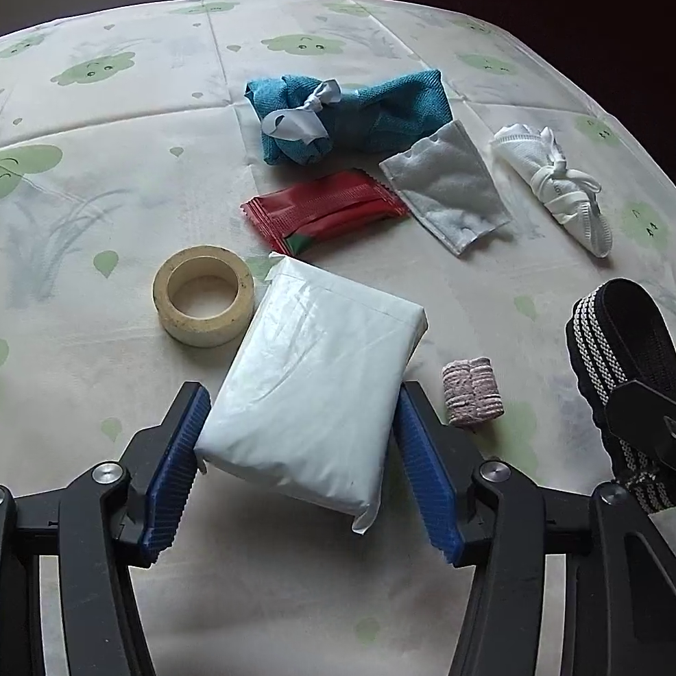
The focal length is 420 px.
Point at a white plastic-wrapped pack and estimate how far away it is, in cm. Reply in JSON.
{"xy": [299, 421], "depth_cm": 10.6}
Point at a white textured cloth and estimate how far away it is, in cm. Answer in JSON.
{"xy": [440, 176], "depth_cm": 19.4}
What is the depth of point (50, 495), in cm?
7.2
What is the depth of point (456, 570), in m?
0.11
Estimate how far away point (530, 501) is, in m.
0.07
